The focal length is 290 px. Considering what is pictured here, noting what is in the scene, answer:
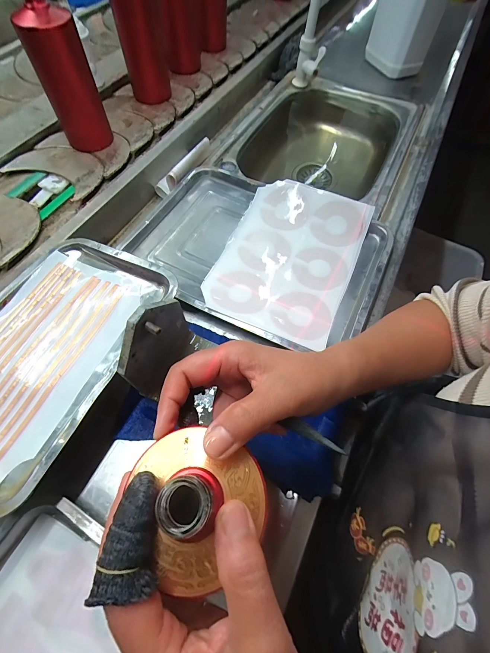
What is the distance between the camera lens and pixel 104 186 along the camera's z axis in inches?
20.46

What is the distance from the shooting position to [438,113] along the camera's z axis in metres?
0.693

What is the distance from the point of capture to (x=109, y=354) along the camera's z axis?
33.9cm

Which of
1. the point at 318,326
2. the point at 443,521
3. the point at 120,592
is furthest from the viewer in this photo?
the point at 318,326

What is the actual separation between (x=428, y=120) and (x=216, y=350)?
81.3 cm

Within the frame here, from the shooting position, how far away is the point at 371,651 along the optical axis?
218mm

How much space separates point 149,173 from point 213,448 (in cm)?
54.7

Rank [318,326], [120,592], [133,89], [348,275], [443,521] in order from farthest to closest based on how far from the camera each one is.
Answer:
1. [133,89]
2. [348,275]
3. [318,326]
4. [443,521]
5. [120,592]

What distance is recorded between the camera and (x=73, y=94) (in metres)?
0.496

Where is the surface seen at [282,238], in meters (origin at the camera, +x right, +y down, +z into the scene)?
(0.063, -0.148, 0.492)

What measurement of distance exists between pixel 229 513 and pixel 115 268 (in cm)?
35.3

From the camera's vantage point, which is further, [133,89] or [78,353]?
[133,89]

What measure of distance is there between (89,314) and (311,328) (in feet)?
0.960

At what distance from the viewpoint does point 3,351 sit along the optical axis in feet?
1.132

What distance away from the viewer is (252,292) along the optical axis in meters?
0.442

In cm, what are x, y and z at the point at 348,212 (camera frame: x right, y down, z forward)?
(17.5, -19.4, 49.7)

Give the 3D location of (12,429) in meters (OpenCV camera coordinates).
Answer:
(-0.239, 0.106, 0.301)

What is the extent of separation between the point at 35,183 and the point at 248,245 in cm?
40.6

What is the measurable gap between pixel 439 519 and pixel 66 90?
0.743 m

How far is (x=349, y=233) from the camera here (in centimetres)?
48.9

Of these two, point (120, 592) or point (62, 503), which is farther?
point (62, 503)

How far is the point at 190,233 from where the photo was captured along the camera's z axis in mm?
502

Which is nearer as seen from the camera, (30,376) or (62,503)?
(62,503)
